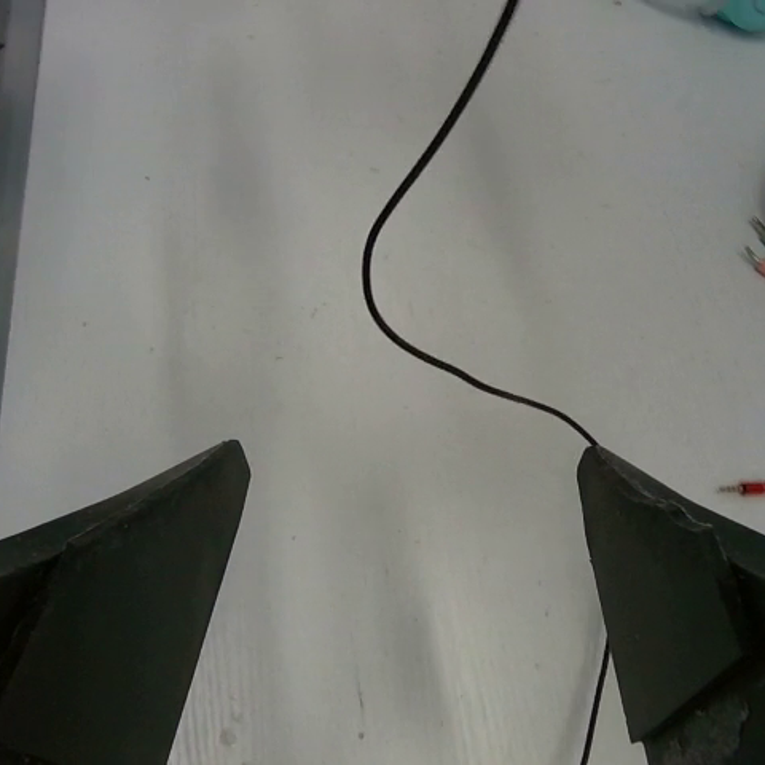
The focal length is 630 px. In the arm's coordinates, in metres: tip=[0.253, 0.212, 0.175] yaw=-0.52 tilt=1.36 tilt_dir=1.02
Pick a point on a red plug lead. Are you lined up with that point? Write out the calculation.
Red plug lead: pixel (757, 488)
Where the gripper would land if it went straight down: (366, 580)
Error right in the image ≈ 0.204 m
Error up in the image ≈ 0.054 m
Image right, in the arm's axes = (cos(yaw), sin(yaw)) = (cos(-0.52), sin(-0.52)) = (0.868, -0.497)
Image up, in the arm's axes = (-sin(yaw), cos(yaw)) = (0.497, 0.868)
Move = error right × image right + error up × image up = 0.204 × (0.868, -0.497) + 0.054 × (0.497, 0.868) = (0.204, -0.055) m
New position = tip + move = (0.253, 0.212) + (0.204, -0.055) = (0.457, 0.157) m
Length of the move = √(0.204² + (-0.055)²) = 0.211 m
Lined up (within 0.02 m)? 0.211 ≥ 0.02, so no
